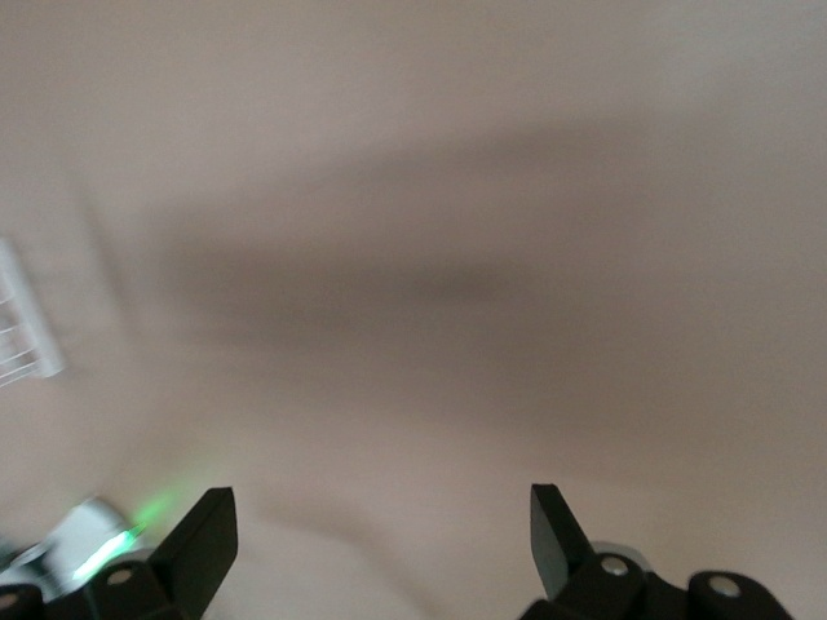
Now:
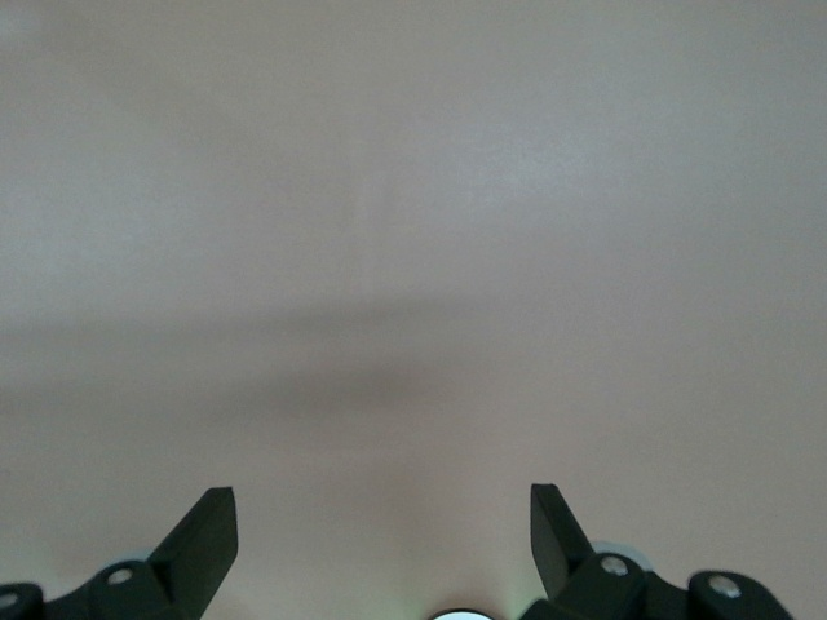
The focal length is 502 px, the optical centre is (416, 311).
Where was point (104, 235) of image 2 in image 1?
[266, 176]
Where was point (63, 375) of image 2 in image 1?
[239, 337]
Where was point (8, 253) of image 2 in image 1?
[172, 197]
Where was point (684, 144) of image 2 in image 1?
out of view
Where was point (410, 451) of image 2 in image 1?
[671, 500]
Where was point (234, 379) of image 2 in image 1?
[428, 369]
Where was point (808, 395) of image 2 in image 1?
out of view
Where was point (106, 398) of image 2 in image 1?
[283, 368]
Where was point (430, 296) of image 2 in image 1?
[756, 290]
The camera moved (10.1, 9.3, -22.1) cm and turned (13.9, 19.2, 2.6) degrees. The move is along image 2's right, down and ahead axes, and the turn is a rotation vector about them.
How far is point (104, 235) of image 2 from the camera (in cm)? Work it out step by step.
In image 1: (266, 176)
Lens distortion: small
With the camera's turn undone = (266, 176) rotated by (-13.9, -19.2, -2.6) degrees = (59, 302)
Parallax in y = 302 − 235 = 67 px
Pixels from centre = 302 − 311 = -9 px
Depth = (focal length × move down − pixels from centre × move ahead) ÷ parallax = (502 × 9.3 − (-9) × (-22.1)) ÷ 67 = (4668.6 − 198.9) ÷ 67 = 4469.7 ÷ 67 = 66.7 cm
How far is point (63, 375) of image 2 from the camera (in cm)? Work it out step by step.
In image 1: (239, 337)
Lens distortion: small
With the camera's turn undone = (239, 337) rotated by (-13.9, -19.2, -2.6) degrees = (2, 499)
Parallax in y = 499 − 375 = 124 px
Pixels from centre = 499 − 311 = 188 px
Depth = (focal length × move down − pixels from centre × move ahead) ÷ parallax = (502 × 9.3 − 188 × (-22.1)) ÷ 124 = (4668.6 − (-4154.8)) ÷ 124 = 8823.4 ÷ 124 = 71.2 cm
